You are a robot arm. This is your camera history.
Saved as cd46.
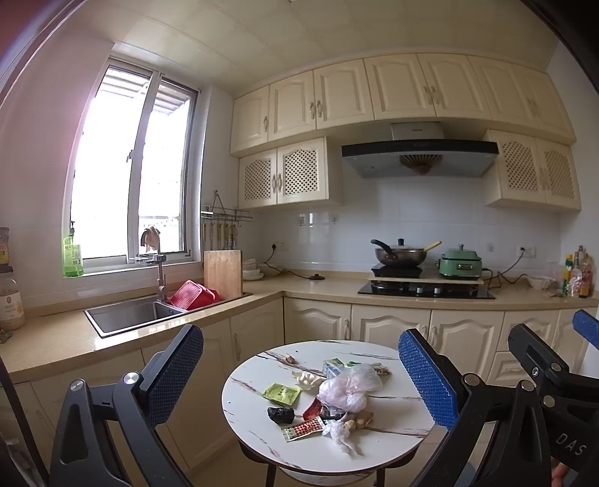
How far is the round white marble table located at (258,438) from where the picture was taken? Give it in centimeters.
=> 35.0 centimetres
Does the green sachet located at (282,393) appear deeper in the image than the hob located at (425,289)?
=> no
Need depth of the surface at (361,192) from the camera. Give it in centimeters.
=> 158.8 centimetres
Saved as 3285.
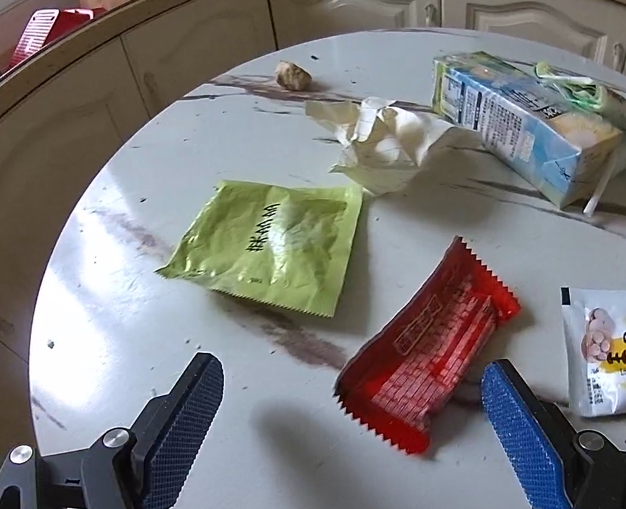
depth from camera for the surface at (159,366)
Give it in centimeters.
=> 17.1 centimetres
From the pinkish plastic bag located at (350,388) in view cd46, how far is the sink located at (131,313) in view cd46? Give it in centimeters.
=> 102.3 centimetres
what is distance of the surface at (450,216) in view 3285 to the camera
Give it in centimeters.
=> 20.2 centimetres
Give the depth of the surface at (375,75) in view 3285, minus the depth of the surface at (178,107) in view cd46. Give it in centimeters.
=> -93.5 centimetres
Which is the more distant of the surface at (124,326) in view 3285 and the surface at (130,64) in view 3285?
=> the surface at (130,64) in view 3285
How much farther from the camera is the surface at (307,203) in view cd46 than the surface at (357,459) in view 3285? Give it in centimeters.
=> 139.3 centimetres
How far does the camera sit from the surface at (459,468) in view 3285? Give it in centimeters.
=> 12.0 centimetres
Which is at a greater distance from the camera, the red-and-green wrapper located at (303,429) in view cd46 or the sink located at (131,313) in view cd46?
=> the sink
